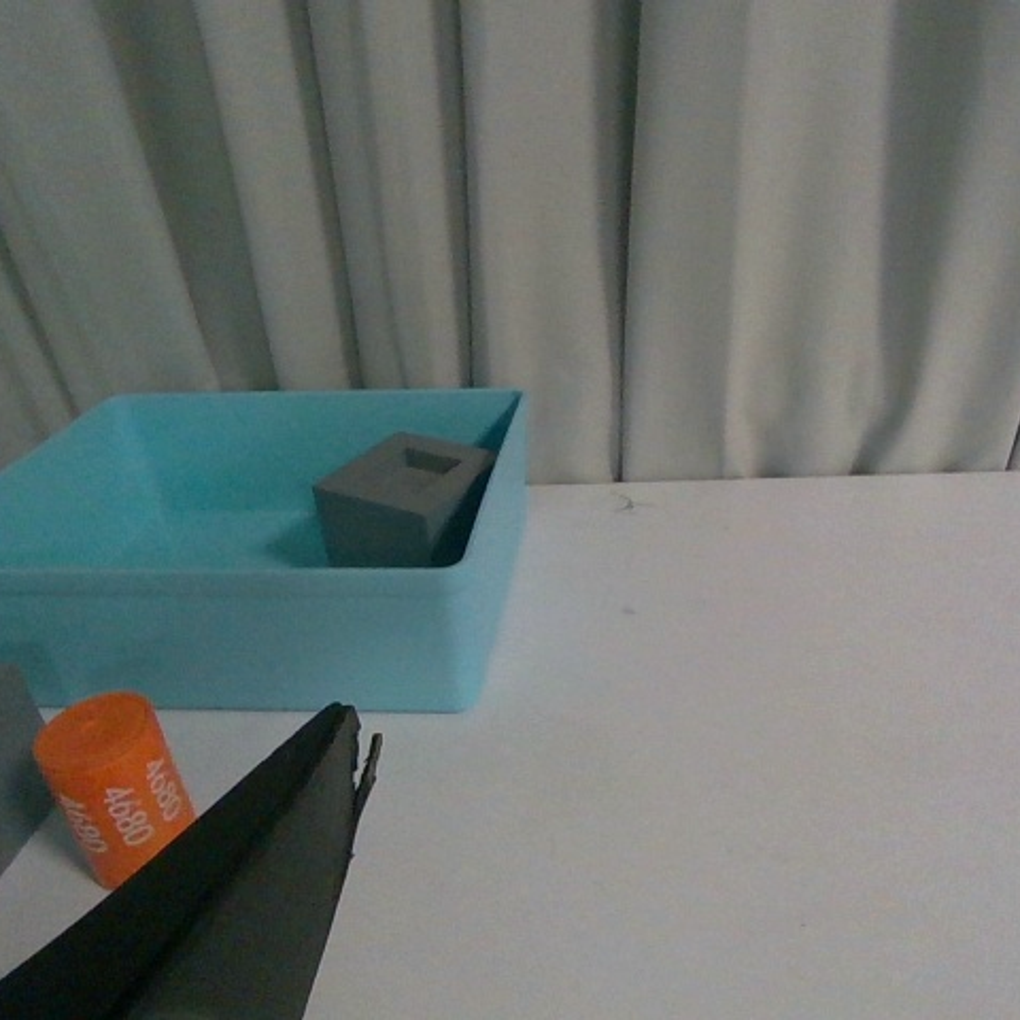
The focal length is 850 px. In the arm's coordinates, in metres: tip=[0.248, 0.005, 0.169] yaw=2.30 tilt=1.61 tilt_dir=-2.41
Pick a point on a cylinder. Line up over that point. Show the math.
Cylinder: at (115, 787)
Going straight down, the gripper lands: below the image
Error right in the image ≈ -0.216 m
Error up in the image ≈ 0.180 m
Image right, in the arm's axes = (cos(yaw), sin(yaw)) = (cos(2.30), sin(2.30)) = (-0.666, 0.746)
Image up, in the arm's axes = (-sin(yaw), cos(yaw)) = (-0.746, -0.666)
Move = error right × image right + error up × image up = -0.216 × (-0.666, 0.746) + 0.180 × (-0.746, -0.666) = (0.010, -0.281) m
New position = tip + move = (0.248, 0.005) + (0.010, -0.281) = (0.258, -0.276) m
Length of the move = √(0.010² + (-0.281)²) = 0.281 m
Lined up before the move (within 0.02 m)? 0.281 ≥ 0.02, so no
